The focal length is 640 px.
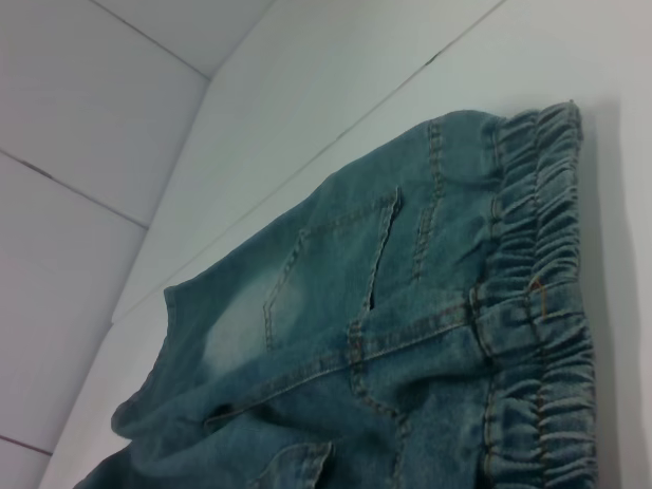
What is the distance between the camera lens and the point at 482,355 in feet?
0.825

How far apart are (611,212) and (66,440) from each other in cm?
80.1

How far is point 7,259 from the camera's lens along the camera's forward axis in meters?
0.943

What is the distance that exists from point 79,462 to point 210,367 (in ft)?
1.054

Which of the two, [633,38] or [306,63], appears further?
[306,63]

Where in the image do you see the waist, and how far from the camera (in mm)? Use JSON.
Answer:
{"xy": [544, 306], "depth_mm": 236}

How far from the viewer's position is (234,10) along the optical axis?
3.630 ft

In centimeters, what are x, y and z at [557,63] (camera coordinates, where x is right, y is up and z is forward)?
(12.4, 9.7, 34.4)

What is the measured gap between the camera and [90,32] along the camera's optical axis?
114.9 centimetres

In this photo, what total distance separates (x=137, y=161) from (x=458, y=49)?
0.794 metres

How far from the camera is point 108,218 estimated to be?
1057mm

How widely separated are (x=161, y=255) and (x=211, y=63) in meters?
0.468

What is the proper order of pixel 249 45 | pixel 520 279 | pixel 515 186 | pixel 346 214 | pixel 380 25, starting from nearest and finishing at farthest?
1. pixel 520 279
2. pixel 515 186
3. pixel 346 214
4. pixel 380 25
5. pixel 249 45

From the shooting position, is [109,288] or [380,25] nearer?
[380,25]

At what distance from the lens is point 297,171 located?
0.609m

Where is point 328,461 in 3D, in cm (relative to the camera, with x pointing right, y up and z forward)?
(0.1, -10.0, 29.8)

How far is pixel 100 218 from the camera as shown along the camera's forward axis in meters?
1.050

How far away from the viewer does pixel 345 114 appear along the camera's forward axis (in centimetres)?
57.5
